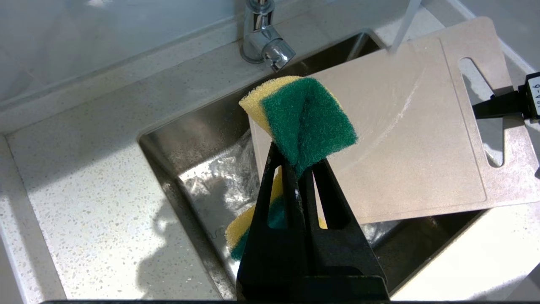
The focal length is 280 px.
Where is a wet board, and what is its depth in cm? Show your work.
Location: (414, 135)
Edges: (398, 49), (449, 213)
Span in pixels = √((449 − 398)² + (213 − 49)²) = 172 px
Actual span ≈ 23.8 cm
Distance = focal length × actual span ÷ span in pixels = 280 × 23.8 ÷ 172 = 38.7 cm
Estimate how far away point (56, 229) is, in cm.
34.0
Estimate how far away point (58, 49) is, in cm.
38.7
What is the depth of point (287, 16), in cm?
56.9
